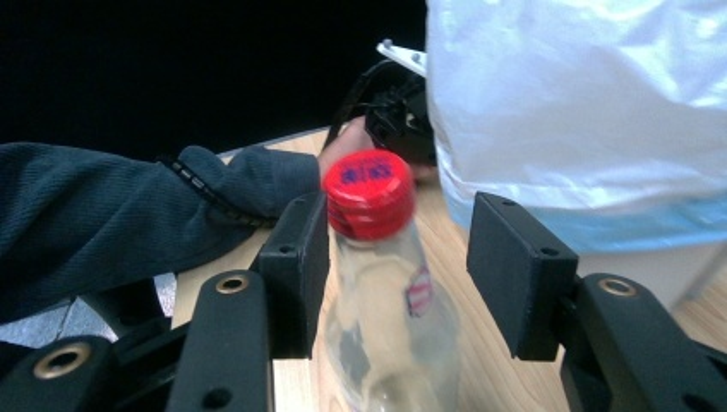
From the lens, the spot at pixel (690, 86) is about 4.9 inches away.
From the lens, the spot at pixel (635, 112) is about 5.5 inches away.
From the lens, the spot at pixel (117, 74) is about 43.4 inches away.
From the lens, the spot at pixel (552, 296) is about 3.0 inches away.
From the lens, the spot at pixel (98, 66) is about 42.4 inches away.
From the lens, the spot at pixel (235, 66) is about 46.3 inches away.
